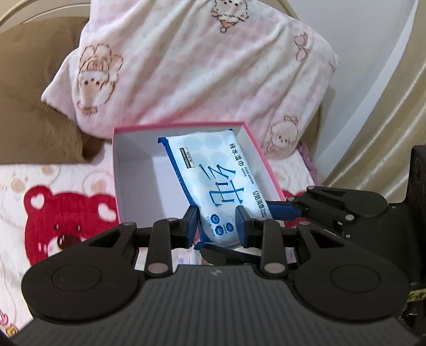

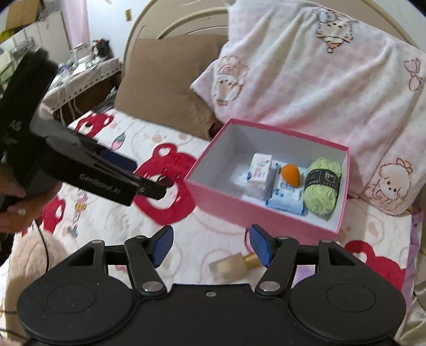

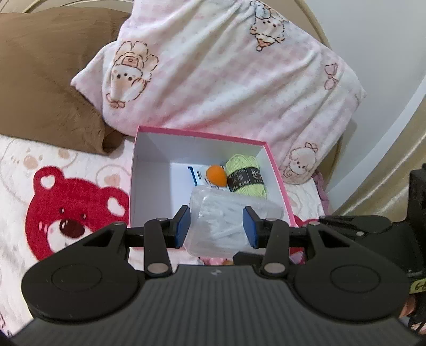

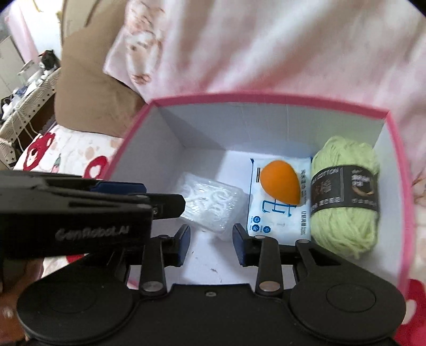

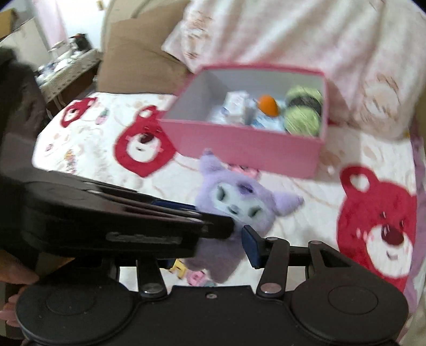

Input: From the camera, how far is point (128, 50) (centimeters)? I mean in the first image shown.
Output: 27.9
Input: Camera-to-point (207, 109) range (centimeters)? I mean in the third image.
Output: 40.1
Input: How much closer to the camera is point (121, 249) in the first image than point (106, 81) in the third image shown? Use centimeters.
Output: 25.3
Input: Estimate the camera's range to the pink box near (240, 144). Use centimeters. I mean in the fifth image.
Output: 31.7
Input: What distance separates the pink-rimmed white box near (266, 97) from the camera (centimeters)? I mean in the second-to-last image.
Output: 18.0
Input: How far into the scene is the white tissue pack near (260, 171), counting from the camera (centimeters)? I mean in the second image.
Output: 40.2
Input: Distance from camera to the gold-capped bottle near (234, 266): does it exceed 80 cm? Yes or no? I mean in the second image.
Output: No.
